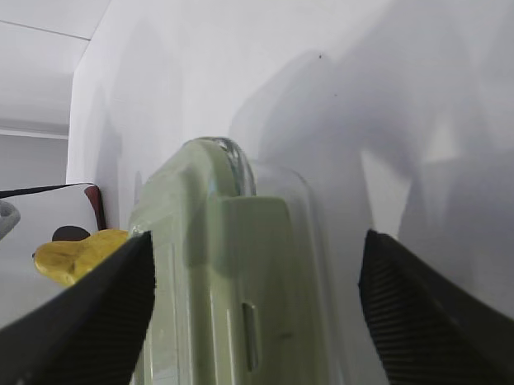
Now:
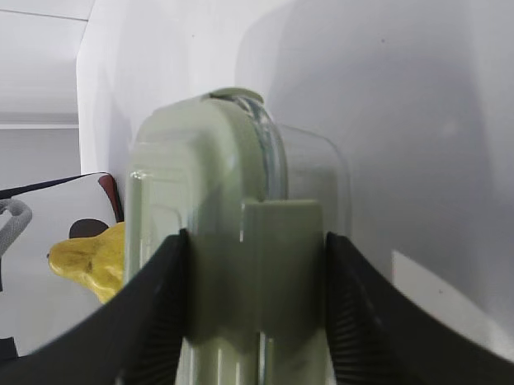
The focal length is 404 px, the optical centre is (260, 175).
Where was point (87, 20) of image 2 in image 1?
[90, 39]
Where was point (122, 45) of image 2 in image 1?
[121, 69]
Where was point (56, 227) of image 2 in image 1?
[40, 232]
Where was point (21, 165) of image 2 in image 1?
[4, 170]
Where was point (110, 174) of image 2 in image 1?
[96, 185]
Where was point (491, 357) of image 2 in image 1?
on the gripper
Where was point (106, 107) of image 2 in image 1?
[98, 123]
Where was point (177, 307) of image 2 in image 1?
on the gripper
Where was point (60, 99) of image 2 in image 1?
[52, 109]
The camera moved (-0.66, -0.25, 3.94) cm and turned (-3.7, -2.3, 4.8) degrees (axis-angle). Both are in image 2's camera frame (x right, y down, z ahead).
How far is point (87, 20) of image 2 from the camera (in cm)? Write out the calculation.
Match in image 1: (90, 39)
Lens distortion: small
Without the rotation = (90, 39) rotated by (3.7, 2.3, -4.8) degrees = (93, 26)
Disparity in x = 93 - 87 = 6 px, too small to triangulate
Depth by eye ~ 68.4 cm
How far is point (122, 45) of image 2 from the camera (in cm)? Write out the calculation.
Match in image 1: (121, 69)
Lens distortion: small
Without the rotation = (121, 69) rotated by (3.7, 2.3, -4.8) degrees = (127, 54)
Disparity in y = 54 - 45 = 9 px, too small to triangulate
Depth by eye ~ 45.4 cm
